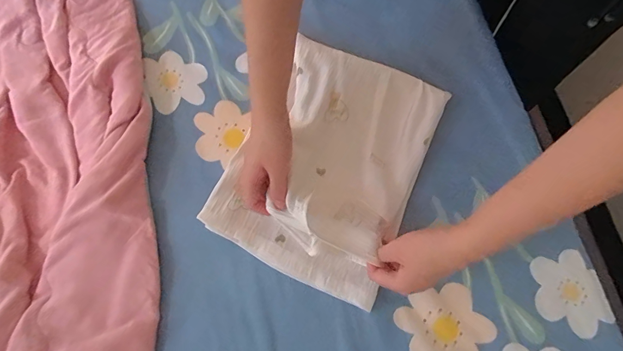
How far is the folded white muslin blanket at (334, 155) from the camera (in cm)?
43.1
